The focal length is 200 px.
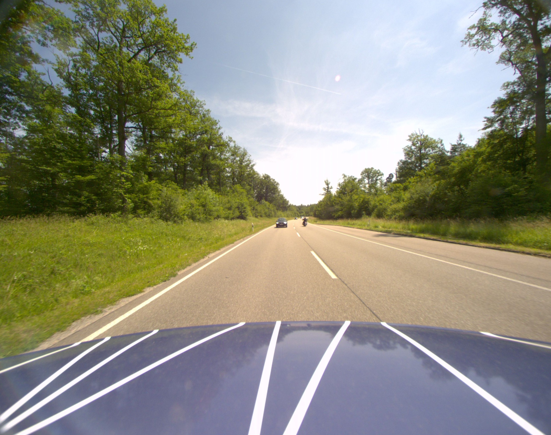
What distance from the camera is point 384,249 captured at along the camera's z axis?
9.55m

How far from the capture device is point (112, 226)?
1303cm

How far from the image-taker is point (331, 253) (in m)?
8.92

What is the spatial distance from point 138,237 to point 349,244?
40.6ft

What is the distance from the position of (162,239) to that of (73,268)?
628 centimetres

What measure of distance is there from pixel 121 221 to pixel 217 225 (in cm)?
1178

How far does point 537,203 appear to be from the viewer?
48.1 feet

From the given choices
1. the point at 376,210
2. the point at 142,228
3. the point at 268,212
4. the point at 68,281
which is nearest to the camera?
the point at 68,281

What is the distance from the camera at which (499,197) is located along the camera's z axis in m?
15.3

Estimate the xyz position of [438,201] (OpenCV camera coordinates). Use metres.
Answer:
(18.63, -1.85, 22.97)

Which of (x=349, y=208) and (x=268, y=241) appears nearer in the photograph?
(x=268, y=241)

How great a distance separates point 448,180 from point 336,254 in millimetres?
19851

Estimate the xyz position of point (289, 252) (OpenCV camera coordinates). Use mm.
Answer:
(673, 1672, 9828)

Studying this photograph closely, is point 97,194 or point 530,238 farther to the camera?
point 97,194

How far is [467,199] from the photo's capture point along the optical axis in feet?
58.6

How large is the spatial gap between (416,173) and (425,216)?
3928 cm

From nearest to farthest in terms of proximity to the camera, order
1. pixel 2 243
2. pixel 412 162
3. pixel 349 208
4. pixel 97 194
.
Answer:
pixel 2 243 < pixel 97 194 < pixel 349 208 < pixel 412 162

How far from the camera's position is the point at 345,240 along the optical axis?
13.4 m

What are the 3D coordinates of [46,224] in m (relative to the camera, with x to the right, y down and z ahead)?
(-12.63, 0.42, 11.52)

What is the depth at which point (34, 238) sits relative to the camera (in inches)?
339

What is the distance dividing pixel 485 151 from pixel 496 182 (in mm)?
21580

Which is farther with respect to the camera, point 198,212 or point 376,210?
point 376,210

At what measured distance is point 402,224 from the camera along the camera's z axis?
21.5 metres
